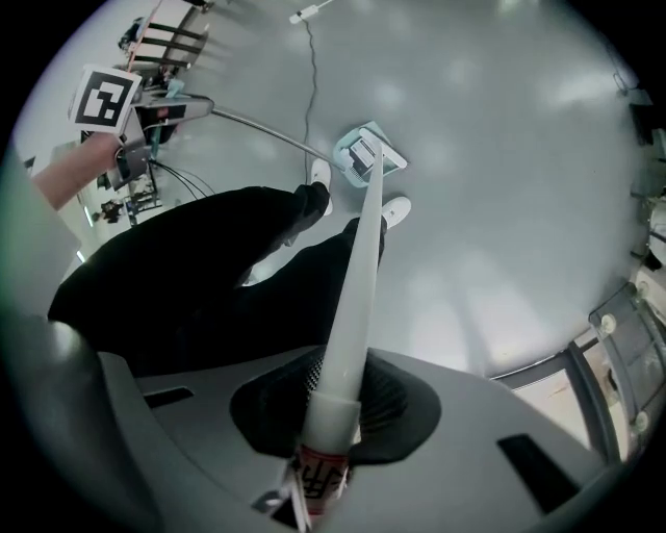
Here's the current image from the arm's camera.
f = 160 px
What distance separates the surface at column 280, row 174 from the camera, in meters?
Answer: It's roughly 0.848 meters from the lens.
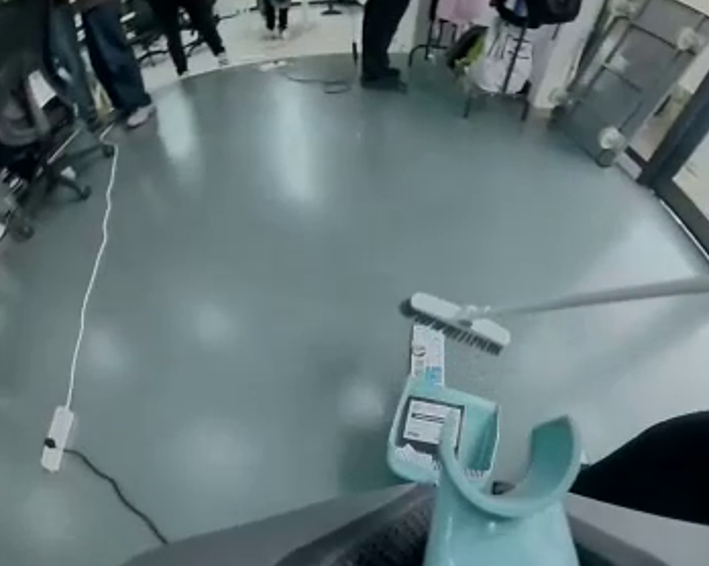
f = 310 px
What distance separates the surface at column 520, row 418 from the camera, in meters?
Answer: It's roughly 0.707 meters from the lens.
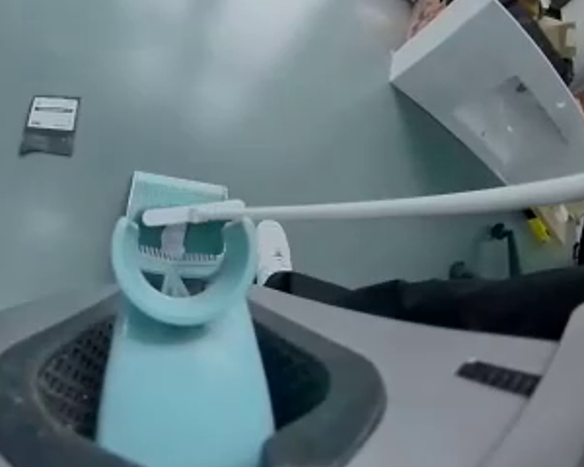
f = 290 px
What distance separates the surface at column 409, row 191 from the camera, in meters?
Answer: It's roughly 1.119 meters from the lens.
